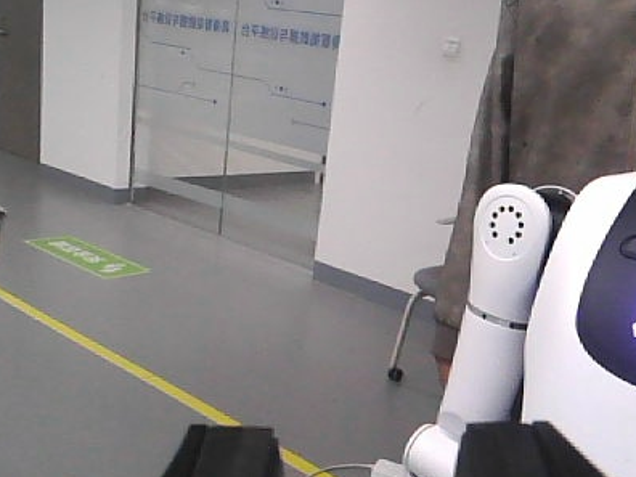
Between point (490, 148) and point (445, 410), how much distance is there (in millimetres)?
465

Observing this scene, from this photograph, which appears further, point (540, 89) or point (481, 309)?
point (540, 89)

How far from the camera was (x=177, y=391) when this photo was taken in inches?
115.40

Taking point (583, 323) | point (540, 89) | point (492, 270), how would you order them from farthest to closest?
1. point (540, 89)
2. point (492, 270)
3. point (583, 323)

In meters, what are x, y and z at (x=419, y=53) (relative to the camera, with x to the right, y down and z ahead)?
(0.484, -0.881, 3.785)

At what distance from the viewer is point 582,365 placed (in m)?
0.658

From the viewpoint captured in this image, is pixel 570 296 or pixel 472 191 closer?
pixel 570 296

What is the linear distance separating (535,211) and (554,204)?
25mm

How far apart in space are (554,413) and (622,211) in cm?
19.1

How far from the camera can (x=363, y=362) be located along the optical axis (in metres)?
3.378

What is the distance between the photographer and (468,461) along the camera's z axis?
104 millimetres

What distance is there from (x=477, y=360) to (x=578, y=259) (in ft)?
0.666

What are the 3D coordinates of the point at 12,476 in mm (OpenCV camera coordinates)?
(-862, 674, 2294)

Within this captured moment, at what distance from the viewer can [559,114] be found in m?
1.093

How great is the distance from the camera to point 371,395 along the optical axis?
120.24 inches

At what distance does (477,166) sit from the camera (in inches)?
47.45

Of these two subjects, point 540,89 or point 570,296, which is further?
point 540,89

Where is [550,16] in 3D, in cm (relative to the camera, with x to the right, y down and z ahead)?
(31.9, -30.6, 109.0)

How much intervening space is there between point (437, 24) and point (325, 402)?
185.0 cm

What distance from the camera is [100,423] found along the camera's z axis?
263.9cm

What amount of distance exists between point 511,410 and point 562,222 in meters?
0.224

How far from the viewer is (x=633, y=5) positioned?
100.5 cm

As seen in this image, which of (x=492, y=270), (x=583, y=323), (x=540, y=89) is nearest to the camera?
(x=583, y=323)
